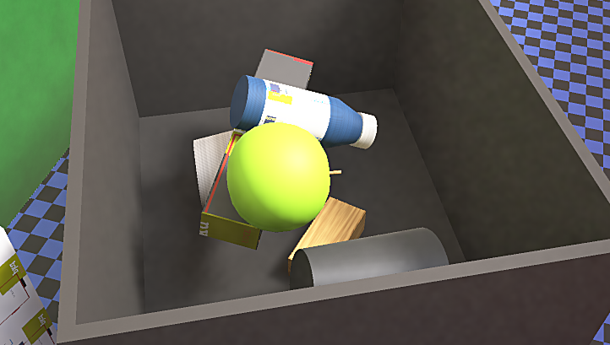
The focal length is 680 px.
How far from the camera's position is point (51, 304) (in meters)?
0.577

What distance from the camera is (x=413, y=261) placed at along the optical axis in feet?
1.644

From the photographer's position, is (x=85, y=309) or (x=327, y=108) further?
(x=327, y=108)

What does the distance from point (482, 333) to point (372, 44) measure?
1.325ft

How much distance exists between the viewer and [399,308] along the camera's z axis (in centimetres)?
34.6

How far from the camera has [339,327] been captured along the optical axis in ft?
1.146

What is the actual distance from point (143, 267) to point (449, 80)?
314 mm

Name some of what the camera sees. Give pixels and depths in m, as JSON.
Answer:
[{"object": "bottle", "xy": [300, 111], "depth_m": 0.544}]

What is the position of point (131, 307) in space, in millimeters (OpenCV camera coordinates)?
(-126, 98, 496)

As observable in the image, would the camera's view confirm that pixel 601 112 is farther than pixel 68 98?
No

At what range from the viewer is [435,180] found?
661 mm

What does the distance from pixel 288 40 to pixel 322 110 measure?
0.168m

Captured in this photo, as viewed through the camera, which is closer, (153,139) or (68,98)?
(153,139)

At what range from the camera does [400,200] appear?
65.4 cm

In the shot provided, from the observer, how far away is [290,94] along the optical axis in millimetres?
545

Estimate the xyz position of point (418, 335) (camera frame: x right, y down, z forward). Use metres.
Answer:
(0.063, 0.090, 0.372)

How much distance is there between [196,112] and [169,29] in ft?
0.361

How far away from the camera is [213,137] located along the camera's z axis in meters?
0.606
